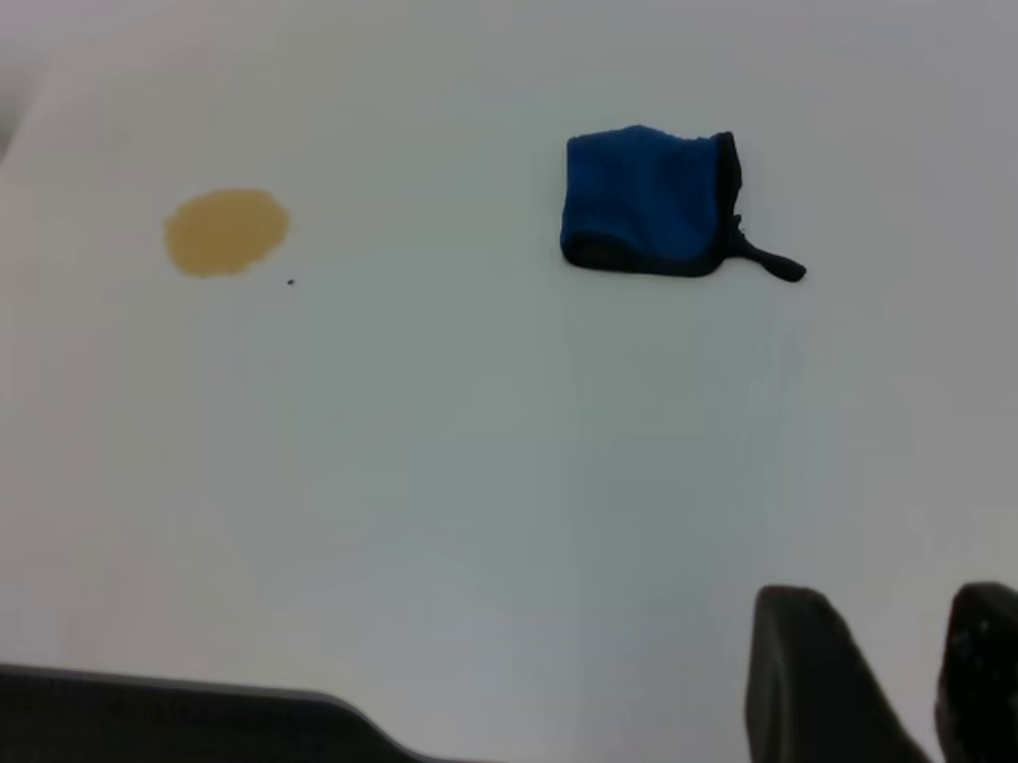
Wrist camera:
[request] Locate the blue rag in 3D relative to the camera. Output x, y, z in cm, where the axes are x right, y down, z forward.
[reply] 9.5, -12.1, 61.3
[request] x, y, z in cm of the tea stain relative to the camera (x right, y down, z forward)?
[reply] -17.3, -10.0, 61.9
